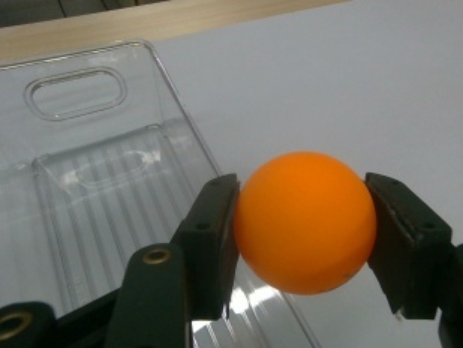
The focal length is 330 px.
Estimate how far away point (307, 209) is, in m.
0.068
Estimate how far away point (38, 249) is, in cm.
19.4
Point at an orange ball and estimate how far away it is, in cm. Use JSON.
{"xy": [306, 209], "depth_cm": 6.8}
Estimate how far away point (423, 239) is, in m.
0.061
